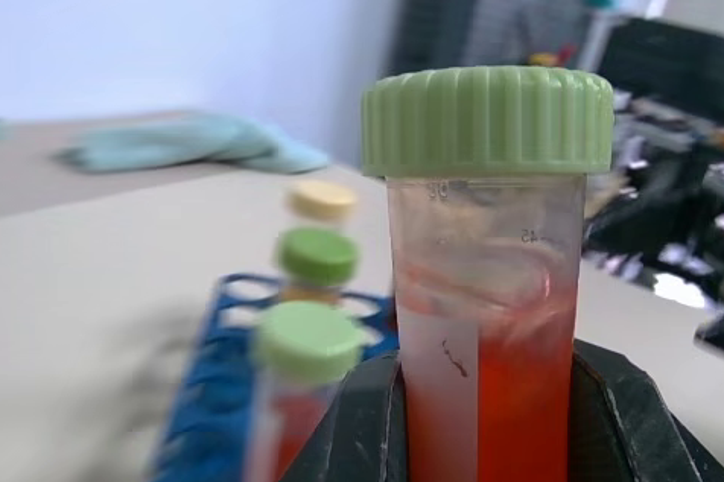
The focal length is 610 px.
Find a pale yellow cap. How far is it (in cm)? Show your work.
Pixel: (314, 199)
Edge pixels: (289, 201), (355, 201)
Size in the image = 355 - 289 = 66 px
Physical size ≈ 3.4 cm
Distance = focal length · physical size / size in the image = 610 · 3.4 / 66 = 31.4 cm
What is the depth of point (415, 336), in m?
0.080
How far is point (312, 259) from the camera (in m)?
0.250
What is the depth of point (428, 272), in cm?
7.6
